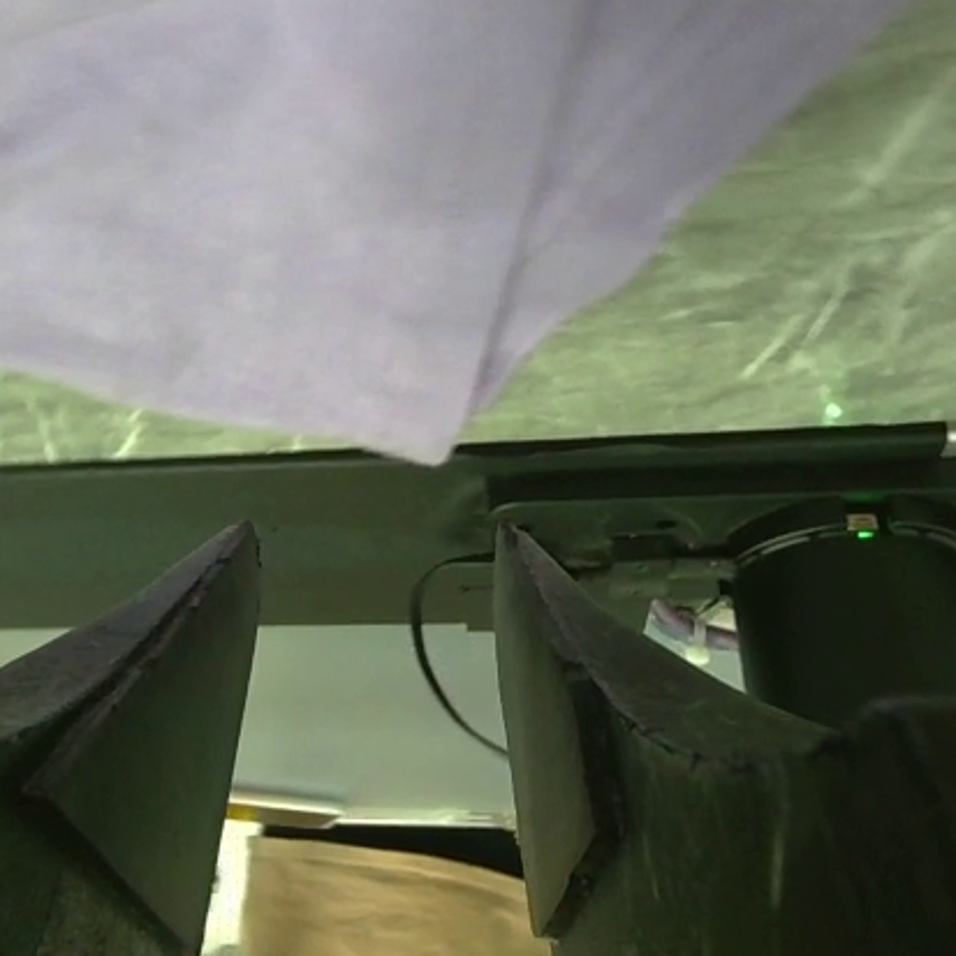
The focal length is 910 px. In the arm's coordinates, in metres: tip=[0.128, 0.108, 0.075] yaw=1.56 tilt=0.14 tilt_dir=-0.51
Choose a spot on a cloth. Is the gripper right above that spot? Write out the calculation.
Cloth: pixel (276, 156)
Spot straight below the gripper: (399, 276)
Offset right in the image ≈ -0.021 m
Offset up in the image ≈ 0.027 m
Image right, in the arm's axes = (cos(yaw), sin(yaw)) = (cos(1.56), sin(1.56)) = (0.011, 1.000)
Image up, in the arm's axes = (-sin(yaw), cos(yaw)) = (-1.000, 0.011)
Move = offset right × image right + offset up × image up = -0.021 × (0.011, 1.000) + 0.027 × (-1.000, 0.011) = (-0.027, -0.021) m
New position = tip + move = (0.128, 0.108) + (-0.027, -0.021) = (0.101, 0.087) m
Length of the move = √((-0.027)² + (-0.021)²) = 0.034 m
Lined up (within 0.02 m)? 0.034 ≥ 0.02, so no
